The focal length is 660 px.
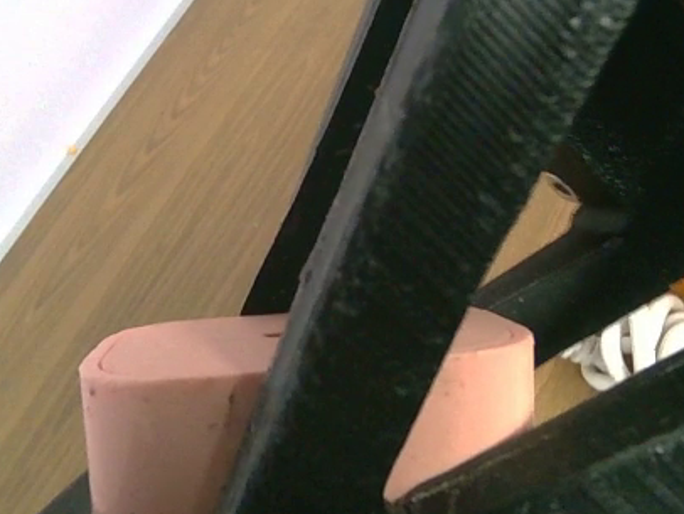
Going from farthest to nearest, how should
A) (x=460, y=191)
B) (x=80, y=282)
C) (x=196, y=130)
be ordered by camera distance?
(x=196, y=130) > (x=80, y=282) > (x=460, y=191)

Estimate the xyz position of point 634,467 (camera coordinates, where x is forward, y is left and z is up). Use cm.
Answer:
(4.8, -2.1, -1.5)

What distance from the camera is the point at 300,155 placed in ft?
1.347

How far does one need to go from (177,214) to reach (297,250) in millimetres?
350

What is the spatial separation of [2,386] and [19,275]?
0.261ft

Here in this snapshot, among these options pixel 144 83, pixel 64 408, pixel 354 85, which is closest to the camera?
pixel 354 85

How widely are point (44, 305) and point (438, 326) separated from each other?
430mm

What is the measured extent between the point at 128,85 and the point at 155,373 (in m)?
0.505

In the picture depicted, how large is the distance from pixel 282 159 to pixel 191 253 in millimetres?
82

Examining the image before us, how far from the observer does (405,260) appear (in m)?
0.045

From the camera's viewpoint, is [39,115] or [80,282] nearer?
[80,282]

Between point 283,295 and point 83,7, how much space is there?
0.474 meters

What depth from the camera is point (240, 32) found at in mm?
485

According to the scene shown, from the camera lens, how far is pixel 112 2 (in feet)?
1.635

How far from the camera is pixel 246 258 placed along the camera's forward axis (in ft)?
1.274

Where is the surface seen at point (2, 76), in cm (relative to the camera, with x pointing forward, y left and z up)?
(44.6, 23.7, 12.6)

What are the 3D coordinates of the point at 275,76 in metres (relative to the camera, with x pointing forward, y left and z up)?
(0.450, 0.046, 0.124)

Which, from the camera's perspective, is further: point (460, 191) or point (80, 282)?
point (80, 282)

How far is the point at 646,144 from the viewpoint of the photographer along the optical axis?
94mm

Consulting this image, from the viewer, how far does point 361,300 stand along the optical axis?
4.5 centimetres

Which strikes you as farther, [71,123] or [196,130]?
[71,123]

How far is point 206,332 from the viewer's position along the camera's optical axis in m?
0.075

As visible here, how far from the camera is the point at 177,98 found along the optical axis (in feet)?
1.556
